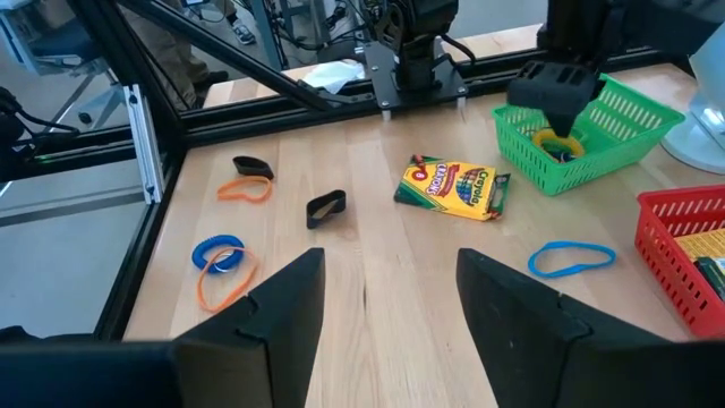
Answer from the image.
- If the image were mistakenly rotated 180 degrees, which side of centre would the green basket at [623, 124] land on, right or left?
- Left
- After spinning the image half a turn, is the red basket at [681, 211] on the left-hand side?
- Yes
